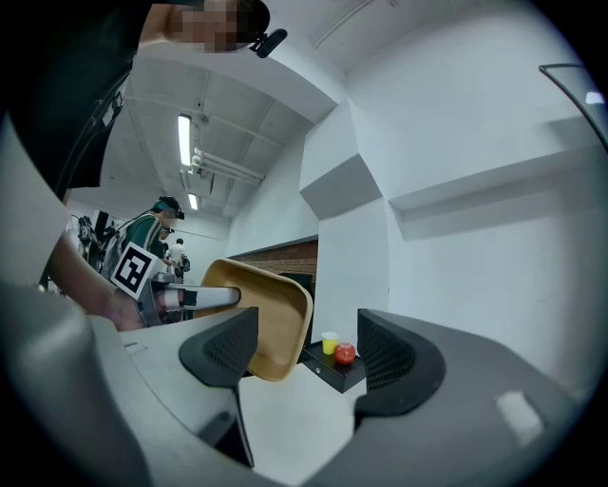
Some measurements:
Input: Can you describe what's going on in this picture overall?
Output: This is a wide fisheye view from a gripper in a bright room with white walls and ceiling lights. Ahead are a tan tray-like bin, a yellow cup and a round red object that looks like an apple or tomato, with the last two on a black surface. Several people are on the left, and another gripper with a black-and-white square marker is near the bin.
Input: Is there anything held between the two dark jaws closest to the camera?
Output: No, the two dark jaws are apart and nothing is held between them.
Input: Need depth of the point at <234, 122> from the camera. Report lengths in meters.
Output: 1.65
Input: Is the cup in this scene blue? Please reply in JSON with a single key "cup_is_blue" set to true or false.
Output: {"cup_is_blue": false}
